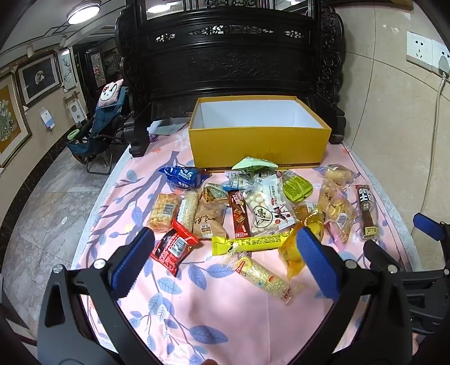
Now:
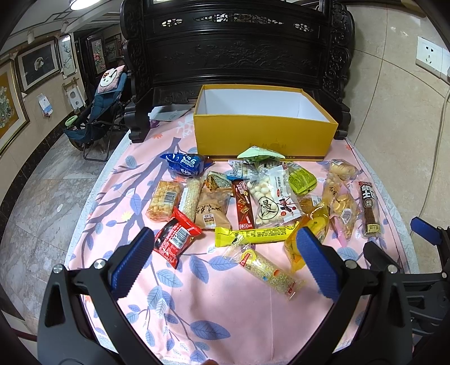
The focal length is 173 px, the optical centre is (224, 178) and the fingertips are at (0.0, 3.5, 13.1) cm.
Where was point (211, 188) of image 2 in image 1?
[207, 199]
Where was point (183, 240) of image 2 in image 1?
[182, 249]
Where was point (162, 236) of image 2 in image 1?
[162, 246]
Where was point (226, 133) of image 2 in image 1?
[220, 146]
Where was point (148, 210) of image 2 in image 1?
[148, 222]
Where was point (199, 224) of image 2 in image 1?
[196, 234]
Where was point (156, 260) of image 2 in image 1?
[157, 269]
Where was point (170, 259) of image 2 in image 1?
[169, 267]
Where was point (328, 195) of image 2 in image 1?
[323, 201]
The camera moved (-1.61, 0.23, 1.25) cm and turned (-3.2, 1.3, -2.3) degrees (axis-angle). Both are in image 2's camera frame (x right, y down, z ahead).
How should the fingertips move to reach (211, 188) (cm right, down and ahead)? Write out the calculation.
Match in image 1: (207, 199)
Lens distortion: small
Without the rotation = (207, 199) rotated by (3.2, -1.3, 2.3) degrees = (202, 189)
Parallax in x = 202 - 211 = -9 px, too small to triangulate
Depth by eye ≈ 31.8 cm
Right of the camera = (x - centre x) × depth / focal length = (211 - 224) × 31.8 / 173 = -2.4 cm
Down from the camera = (y - centre y) × depth / focal length = (188 - 178) × 31.8 / 173 = 1.8 cm
Offset = (right, down, depth) - fingertips = (-2.4, 1.8, 31.8) - (0.0, 3.5, 13.1) = (-2.4, -1.7, 18.7) cm
Between the fingers? no
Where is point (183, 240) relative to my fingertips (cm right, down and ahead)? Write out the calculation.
Match in image 1: (182, 249)
Lens distortion: small
Without the rotation = (182, 249) rotated by (3.2, -1.3, 2.3) degrees = (176, 237)
Parallax in x = 176 - 183 = -7 px, too small to triangulate
Depth by eye ≈ 24.3 cm
Right of the camera ≈ -6.1 cm
Down from the camera ≈ 9.4 cm
Offset = (right, down, depth) - fingertips = (-6.1, 9.4, 24.3) - (0.0, 3.5, 13.1) = (-6.1, 5.9, 11.2) cm
Between the fingers? no
